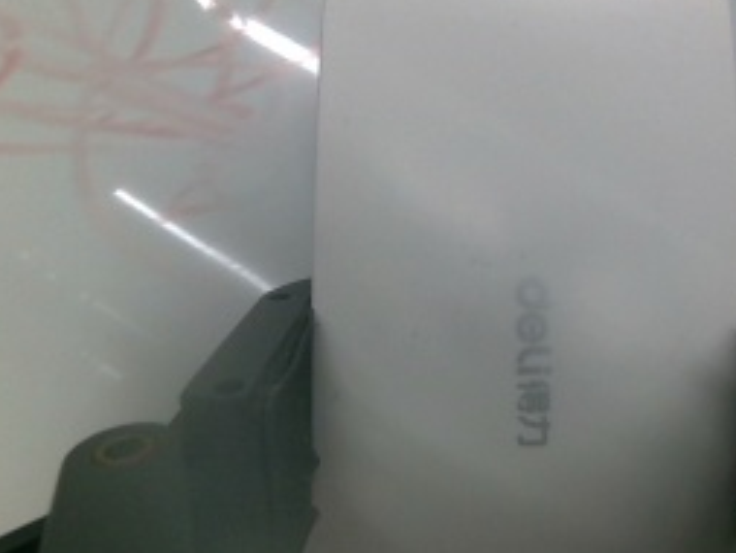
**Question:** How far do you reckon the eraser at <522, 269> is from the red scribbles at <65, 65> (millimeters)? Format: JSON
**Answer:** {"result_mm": 101}

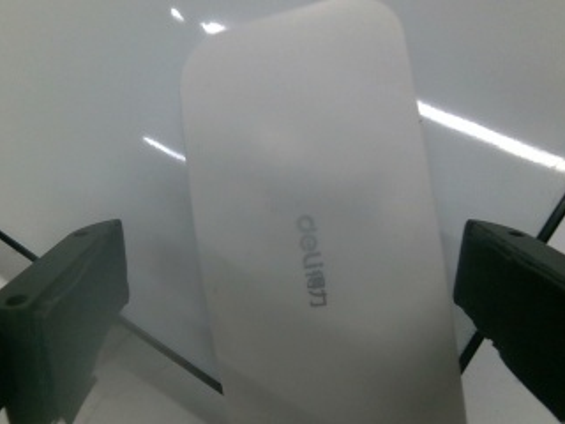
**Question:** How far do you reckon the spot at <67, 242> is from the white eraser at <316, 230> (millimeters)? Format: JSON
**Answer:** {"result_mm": 70}

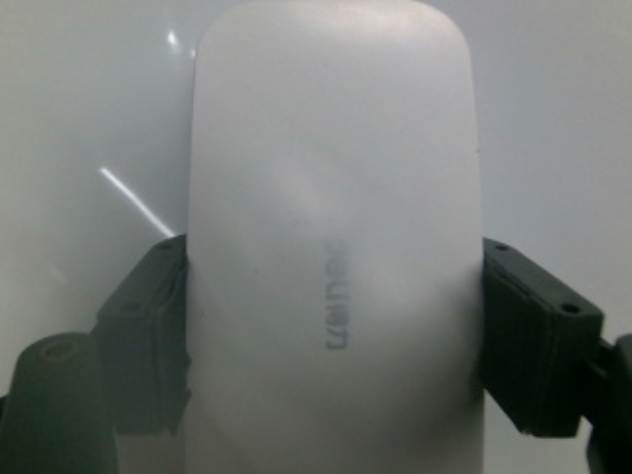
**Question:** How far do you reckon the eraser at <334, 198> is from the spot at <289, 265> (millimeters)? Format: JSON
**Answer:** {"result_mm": 16}

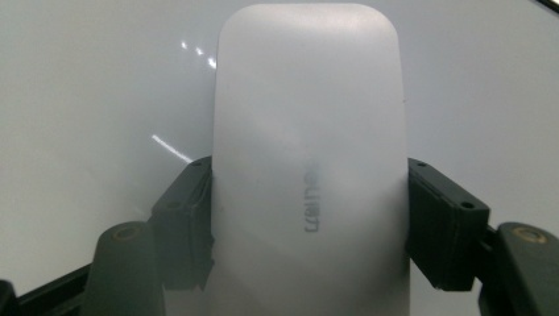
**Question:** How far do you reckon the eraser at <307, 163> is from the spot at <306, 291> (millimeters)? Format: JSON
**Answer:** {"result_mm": 37}

